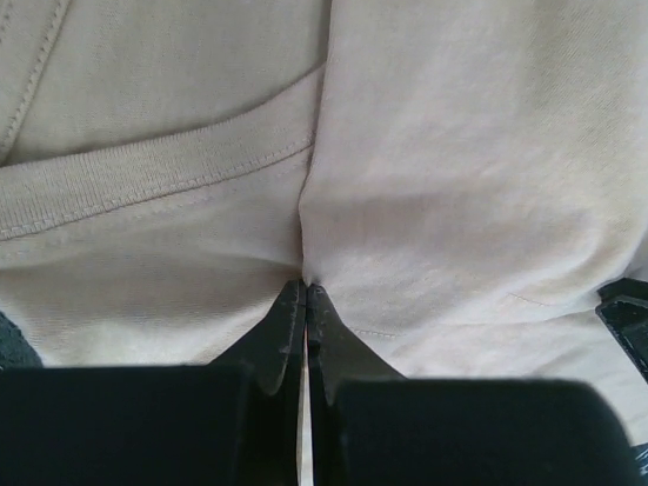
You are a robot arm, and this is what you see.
* **far object the surface at [48, 261] vs the surface at [62, 481]:** the surface at [48, 261]
* **range delta the surface at [28, 220] minus the surface at [628, 439]:** 0.08 metres
* **camera depth of the surface at [29, 173]:** 0.11 metres
* **nearest to cam (the surface at [55, 350]|the surface at [288, 248]):** the surface at [55, 350]
* **the surface at [288, 248] / the surface at [28, 220] distance:** 0.07 metres
